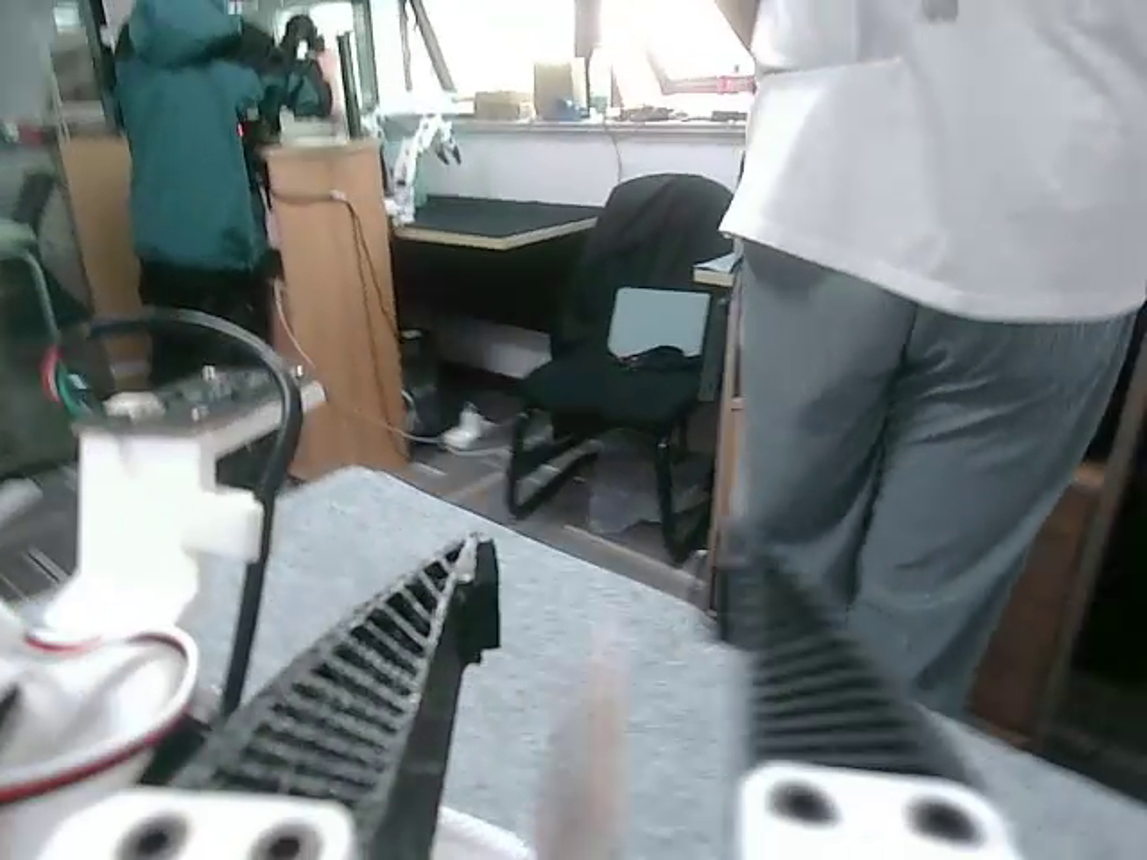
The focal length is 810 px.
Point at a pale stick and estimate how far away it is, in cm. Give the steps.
Pixel: (586, 762)
Opposite edges: (551, 747), (626, 751)
Apparent span = sqrt((626 - 551)^2 + (751 - 747)^2) = 75 px
True span: about 4.1 cm
Depth = focal length * true span / apparent span = 810 * 4.1 / 75 = 44.3 cm
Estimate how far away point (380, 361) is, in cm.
206.4
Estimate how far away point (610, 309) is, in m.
1.806
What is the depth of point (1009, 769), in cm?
43.2
